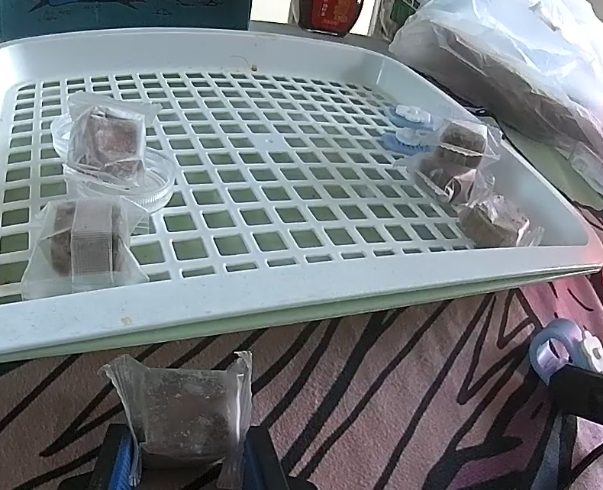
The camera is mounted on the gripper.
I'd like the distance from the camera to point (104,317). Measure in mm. 102
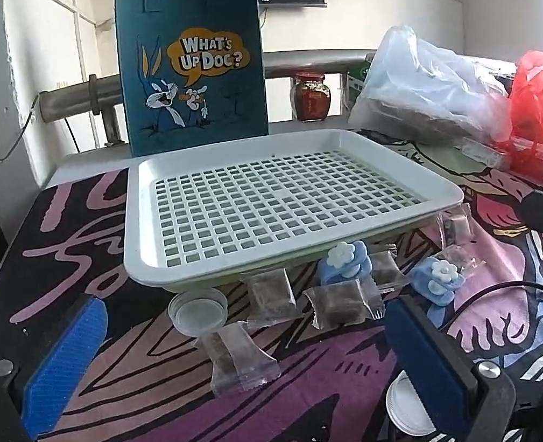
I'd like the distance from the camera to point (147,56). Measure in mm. 472
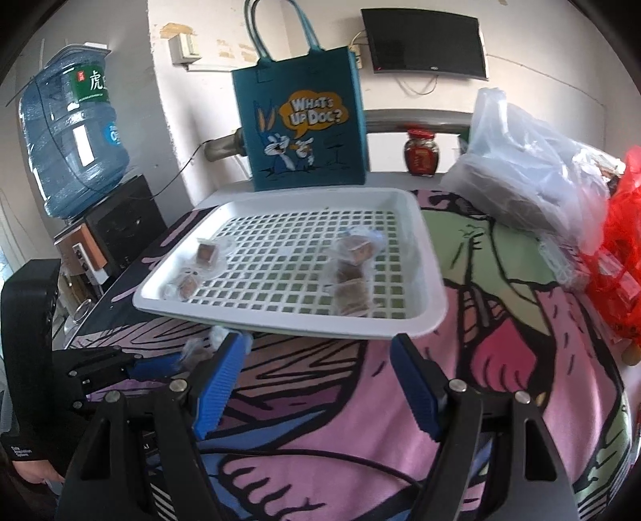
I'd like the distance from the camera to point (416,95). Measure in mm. 1132
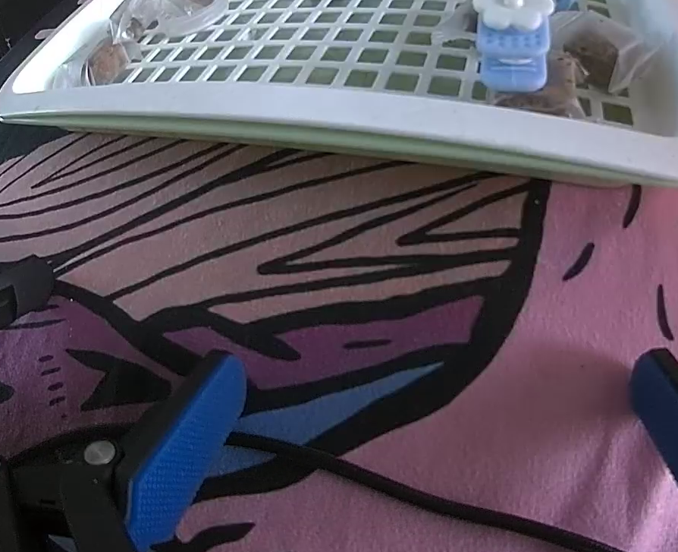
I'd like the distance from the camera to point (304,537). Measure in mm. 100
